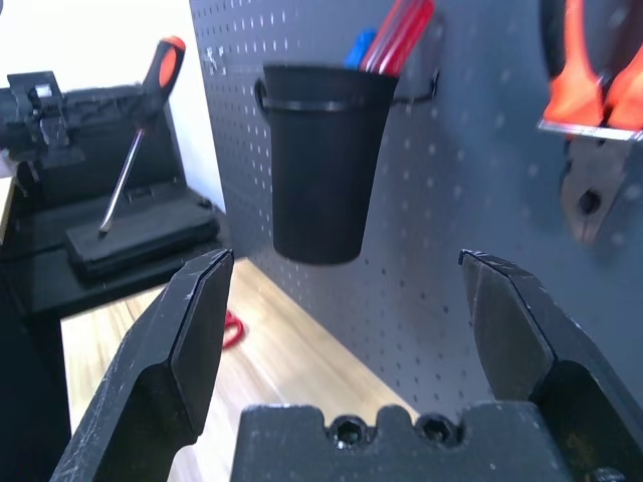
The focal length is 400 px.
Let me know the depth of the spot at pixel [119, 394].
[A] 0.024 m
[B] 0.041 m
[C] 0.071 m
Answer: [C] 0.071 m
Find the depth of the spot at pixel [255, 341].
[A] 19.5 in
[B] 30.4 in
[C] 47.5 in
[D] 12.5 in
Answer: [A] 19.5 in
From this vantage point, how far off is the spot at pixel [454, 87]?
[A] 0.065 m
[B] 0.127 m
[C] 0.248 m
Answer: [C] 0.248 m
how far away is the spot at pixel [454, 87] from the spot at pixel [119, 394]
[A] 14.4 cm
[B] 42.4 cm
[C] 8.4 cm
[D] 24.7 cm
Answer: [D] 24.7 cm
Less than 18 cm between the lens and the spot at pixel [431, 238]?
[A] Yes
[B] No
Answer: [B] No
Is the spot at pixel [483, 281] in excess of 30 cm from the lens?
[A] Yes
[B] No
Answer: [B] No
